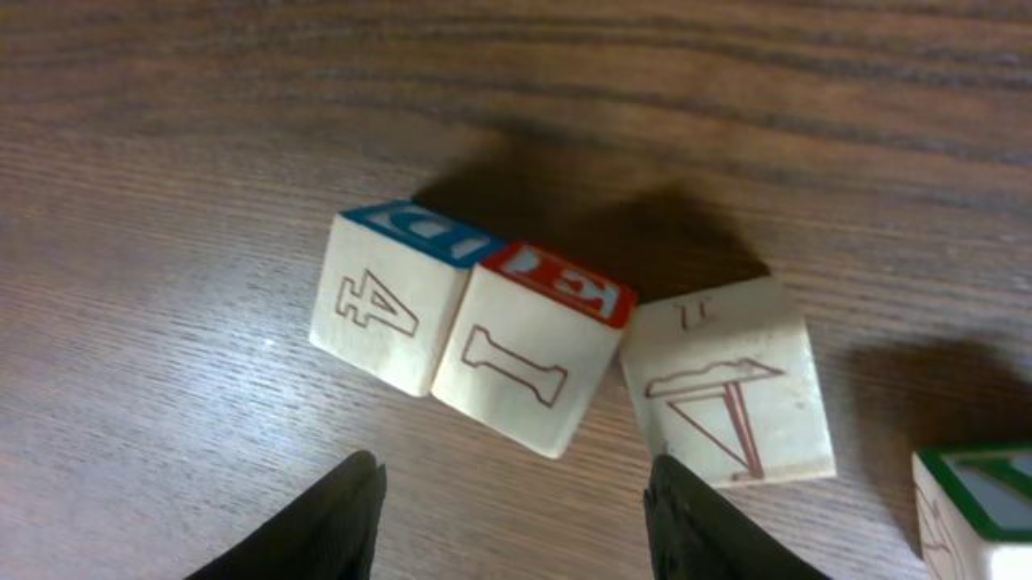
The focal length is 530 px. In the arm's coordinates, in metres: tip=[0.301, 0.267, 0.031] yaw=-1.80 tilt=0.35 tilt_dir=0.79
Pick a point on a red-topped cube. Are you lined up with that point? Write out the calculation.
Red-topped cube: pixel (529, 348)
Going straight down, the gripper lands at: (525, 452)
Offset right in the picture ≈ 0.001 m
Offset up in the picture ≈ 0.022 m
Picture right, in the arm's axes = (cos(yaw), sin(yaw)) = (cos(-1.80), sin(-1.80)) = (-0.227, -0.974)
Picture up, in the arm's axes = (-sin(yaw), cos(yaw)) = (0.974, -0.227)
Move = offset right × picture right + offset up × picture up = 0.001 × (-0.227, -0.974) + 0.022 × (0.974, -0.227) = (0.021, -0.006) m
Target = tip + move = (0.301, 0.267) + (0.021, -0.006) = (0.322, 0.261) m
Distance to move = √(0.021² + (-0.006)²) = 0.022 m
Lined up (within 0.02 m)? 0.022 ≥ 0.02, so no
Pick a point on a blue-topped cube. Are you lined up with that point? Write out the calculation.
Blue-topped cube: pixel (395, 298)
Going straight down, the gripper lands at: (525, 452)
Offset right in the picture ≈ -0.026 m
Offset up in the picture ≈ 0.030 m
Picture right, in the arm's axes = (cos(yaw), sin(yaw)) = (cos(-1.80), sin(-1.80)) = (-0.227, -0.974)
Picture up, in the arm's axes = (-sin(yaw), cos(yaw)) = (0.974, -0.227)
Move = offset right × picture right + offset up × picture up = -0.026 × (-0.227, -0.974) + 0.030 × (0.974, -0.227) = (0.035, 0.019) m
Target = tip + move = (0.301, 0.267) + (0.035, 0.019) = (0.336, 0.286) m
Distance to move = √(0.035² + 0.019²) = 0.040 m
Lined up (within 0.02 m)? 0.040 ≥ 0.02, so no
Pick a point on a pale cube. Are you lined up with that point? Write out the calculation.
Pale cube: pixel (734, 387)
Going straight down, the gripper lands at: (525, 452)
Offset right in the picture ≈ 0.037 m
Offset up in the picture ≈ 0.019 m
Picture right, in the arm's axes = (cos(yaw), sin(yaw)) = (cos(-1.80), sin(-1.80)) = (-0.227, -0.974)
Picture up, in the arm's axes = (-sin(yaw), cos(yaw)) = (0.974, -0.227)
Move = offset right × picture right + offset up × picture up = 0.037 × (-0.227, -0.974) + 0.019 × (0.974, -0.227) = (0.010, -0.040) m
Target = tip + move = (0.301, 0.267) + (0.010, -0.040) = (0.311, 0.227) m
Distance to move = √(0.010² + (-0.040)²) = 0.041 m
Lined up (within 0.02 m)? 0.041 ≥ 0.02, so no
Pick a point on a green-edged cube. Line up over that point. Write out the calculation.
Green-edged cube: pixel (976, 508)
Going straight down, the gripper lands at: (525, 452)
Offset right in the picture ≈ 0.080 m
Offset up in the picture ≈ -0.002 m
Picture right, in the arm's axes = (cos(yaw), sin(yaw)) = (cos(-1.80), sin(-1.80)) = (-0.227, -0.974)
Picture up, in the arm's axes = (-sin(yaw), cos(yaw)) = (0.974, -0.227)
Move = offset right × picture right + offset up × picture up = 0.080 × (-0.227, -0.974) + (-0.002) × (0.974, -0.227) = (-0.020, -0.077) m
Target = tip + move = (0.301, 0.267) + (-0.020, -0.077) = (0.281, 0.190) m
Distance to move = √((-0.020)² + (-0.077)²) = 0.080 m
Lined up already (within 0.02 m)? 0.080 ≥ 0.02, so no
